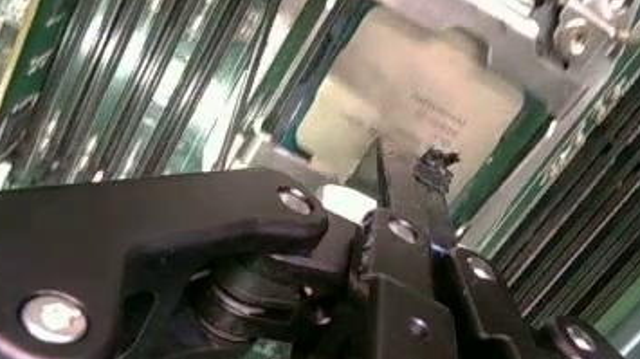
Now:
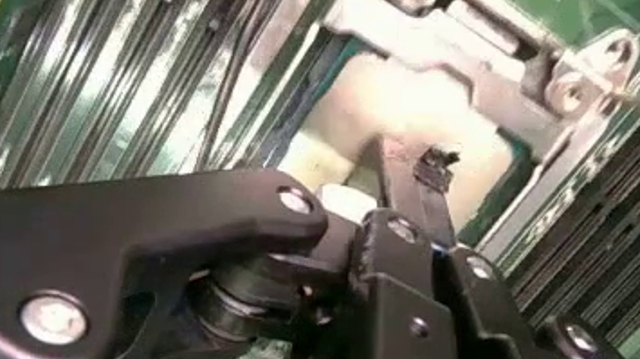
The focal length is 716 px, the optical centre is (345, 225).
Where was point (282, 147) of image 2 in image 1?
[307, 99]
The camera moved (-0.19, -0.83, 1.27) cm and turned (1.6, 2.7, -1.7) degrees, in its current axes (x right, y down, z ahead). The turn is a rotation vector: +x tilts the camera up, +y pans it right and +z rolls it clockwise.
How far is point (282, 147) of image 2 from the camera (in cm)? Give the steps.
Match in image 1: (307, 99)
Lens distortion: small
With the camera's turn undone = (307, 99) rotated by (-1.6, -2.7, 1.7) degrees = (277, 118)
Disparity in y = 118 − 147 = -29 px
Pixels from centre = 118 − 225 = -107 px
Depth = (focal length × move down − pixels from centre × move ahead) ÷ disparity = (716 × (-0.83) − (-107) × 1.27) ÷ (-29) = (-594.28 − (-135.89)) ÷ (-29) = -458.39 ÷ (-29) = 15.8 cm
